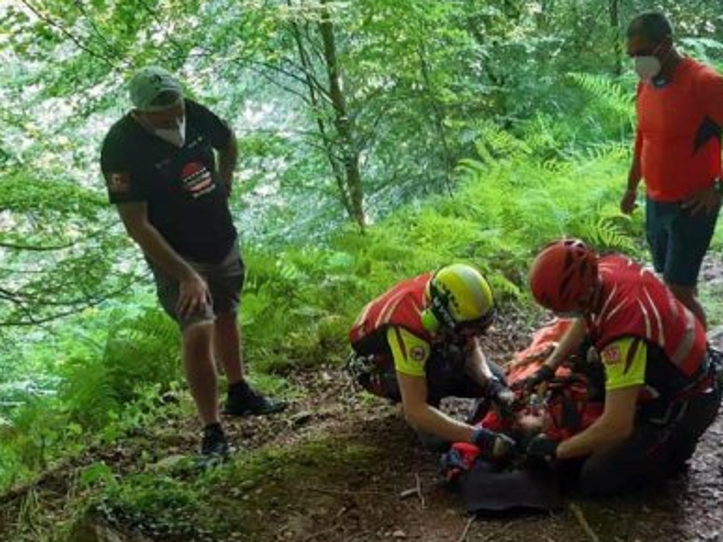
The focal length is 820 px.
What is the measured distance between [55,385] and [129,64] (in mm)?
2898

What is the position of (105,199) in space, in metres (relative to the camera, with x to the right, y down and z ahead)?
(-2.09, -0.59, 6.91)

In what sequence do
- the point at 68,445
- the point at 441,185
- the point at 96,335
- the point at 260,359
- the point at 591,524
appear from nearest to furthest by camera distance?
the point at 591,524 < the point at 68,445 < the point at 260,359 < the point at 96,335 < the point at 441,185

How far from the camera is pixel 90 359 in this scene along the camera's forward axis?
6398 millimetres

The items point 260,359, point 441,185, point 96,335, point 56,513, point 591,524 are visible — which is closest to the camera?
point 591,524

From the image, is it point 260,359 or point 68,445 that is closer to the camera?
point 68,445

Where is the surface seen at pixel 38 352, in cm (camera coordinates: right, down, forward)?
(-328, 83, 860)

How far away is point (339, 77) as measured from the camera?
9.28 meters

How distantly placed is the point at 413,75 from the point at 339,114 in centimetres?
113

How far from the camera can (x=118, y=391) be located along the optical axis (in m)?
5.99

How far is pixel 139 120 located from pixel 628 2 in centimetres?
1158

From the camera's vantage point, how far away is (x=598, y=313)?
12.6 feet

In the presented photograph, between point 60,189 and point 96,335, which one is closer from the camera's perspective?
point 60,189

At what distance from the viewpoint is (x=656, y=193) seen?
499cm

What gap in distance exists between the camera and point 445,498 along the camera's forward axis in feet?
13.7

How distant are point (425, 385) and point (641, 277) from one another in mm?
1223

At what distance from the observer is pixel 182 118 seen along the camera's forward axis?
464cm

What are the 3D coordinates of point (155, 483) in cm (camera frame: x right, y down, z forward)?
(-98, 102, 400)

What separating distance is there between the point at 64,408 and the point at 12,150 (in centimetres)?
291

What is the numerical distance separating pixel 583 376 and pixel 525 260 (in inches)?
136

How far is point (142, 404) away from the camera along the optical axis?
5862 millimetres

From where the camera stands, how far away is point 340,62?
8.92m
